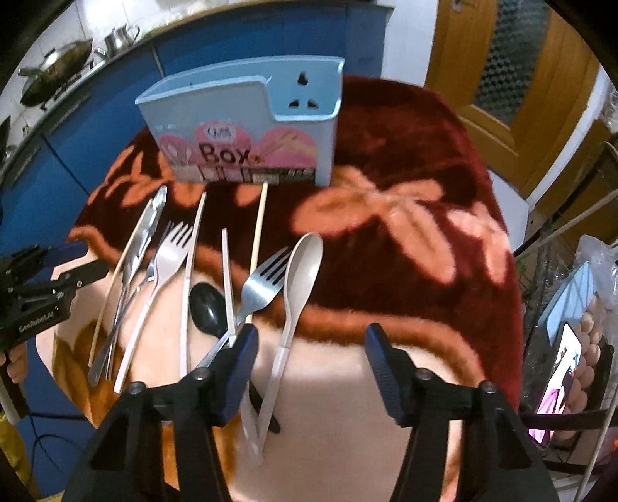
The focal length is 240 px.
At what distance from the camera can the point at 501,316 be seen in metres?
0.145

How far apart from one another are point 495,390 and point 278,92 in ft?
0.864

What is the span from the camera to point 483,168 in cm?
21.6

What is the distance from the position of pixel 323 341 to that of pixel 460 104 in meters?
1.461

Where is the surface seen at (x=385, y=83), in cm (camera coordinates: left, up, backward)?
(-13.6, 33.3, -31.6)

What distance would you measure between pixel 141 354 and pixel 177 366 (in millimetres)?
41

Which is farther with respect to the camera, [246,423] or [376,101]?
[376,101]

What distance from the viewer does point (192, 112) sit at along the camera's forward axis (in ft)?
0.482

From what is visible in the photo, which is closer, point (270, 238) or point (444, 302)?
point (444, 302)

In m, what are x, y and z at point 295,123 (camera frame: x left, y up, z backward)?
(0.011, 0.109, -0.155)

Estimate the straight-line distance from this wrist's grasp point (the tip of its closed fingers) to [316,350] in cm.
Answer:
2.5

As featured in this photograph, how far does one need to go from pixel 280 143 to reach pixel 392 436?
23.3 centimetres

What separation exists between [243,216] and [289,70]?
0.143 m

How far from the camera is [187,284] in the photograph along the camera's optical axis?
0.168 m

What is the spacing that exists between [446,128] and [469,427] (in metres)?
0.330

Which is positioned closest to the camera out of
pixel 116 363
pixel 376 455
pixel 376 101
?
pixel 376 455

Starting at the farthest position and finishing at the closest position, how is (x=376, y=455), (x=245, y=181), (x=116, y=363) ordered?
(x=245, y=181), (x=116, y=363), (x=376, y=455)

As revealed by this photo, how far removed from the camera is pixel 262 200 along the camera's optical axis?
0.647ft

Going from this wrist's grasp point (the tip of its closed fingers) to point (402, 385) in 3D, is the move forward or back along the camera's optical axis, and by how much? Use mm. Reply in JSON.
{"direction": "back", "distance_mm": 58}

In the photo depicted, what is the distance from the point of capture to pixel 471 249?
172 mm

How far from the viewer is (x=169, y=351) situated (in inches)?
5.95

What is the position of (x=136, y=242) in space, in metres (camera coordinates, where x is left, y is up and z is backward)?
(0.175, 0.026, -0.192)

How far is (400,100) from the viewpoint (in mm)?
282

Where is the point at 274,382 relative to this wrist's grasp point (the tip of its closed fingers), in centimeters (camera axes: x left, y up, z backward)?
(2.4, -3.7, -1.0)

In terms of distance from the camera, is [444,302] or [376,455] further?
[444,302]

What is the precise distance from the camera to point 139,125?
18.31 inches

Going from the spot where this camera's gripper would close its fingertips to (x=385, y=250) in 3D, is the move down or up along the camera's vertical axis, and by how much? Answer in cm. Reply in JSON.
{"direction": "up", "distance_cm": 5.0}
